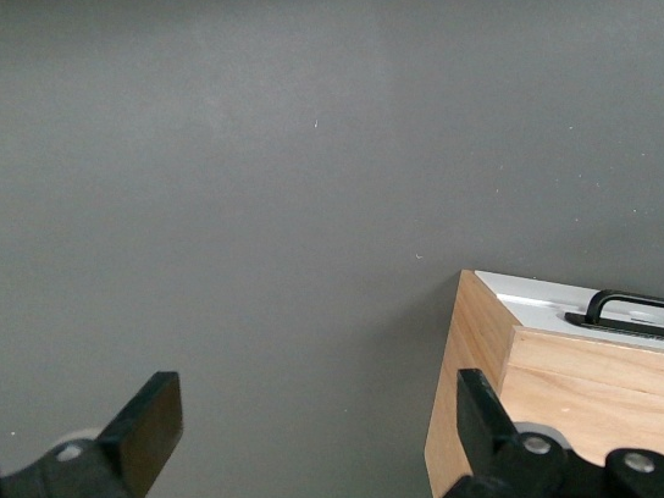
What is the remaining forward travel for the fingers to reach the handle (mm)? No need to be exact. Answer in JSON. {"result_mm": 270}
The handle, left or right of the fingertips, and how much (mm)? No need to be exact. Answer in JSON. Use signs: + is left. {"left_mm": -244}
